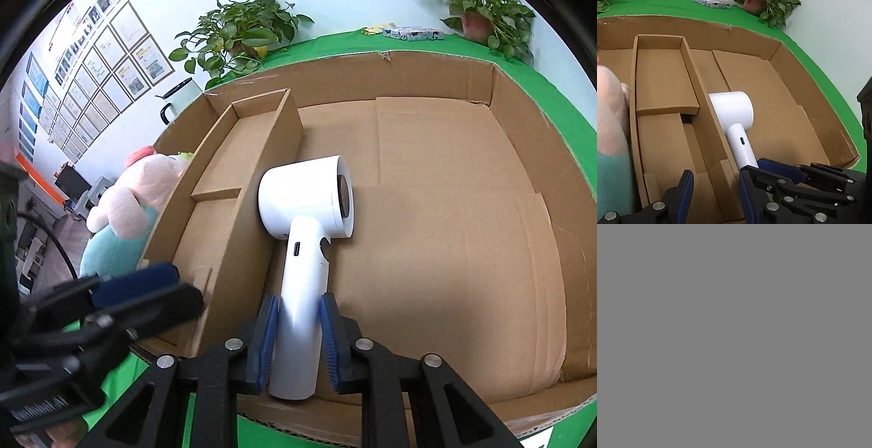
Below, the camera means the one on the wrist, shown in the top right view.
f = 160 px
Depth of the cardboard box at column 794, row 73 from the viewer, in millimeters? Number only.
367
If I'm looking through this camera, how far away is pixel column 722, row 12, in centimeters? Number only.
68.9
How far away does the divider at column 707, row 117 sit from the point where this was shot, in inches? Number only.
6.4
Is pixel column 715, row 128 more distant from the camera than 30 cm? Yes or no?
no
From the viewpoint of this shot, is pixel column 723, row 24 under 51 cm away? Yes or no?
yes
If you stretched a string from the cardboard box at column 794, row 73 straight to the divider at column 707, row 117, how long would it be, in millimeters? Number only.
284
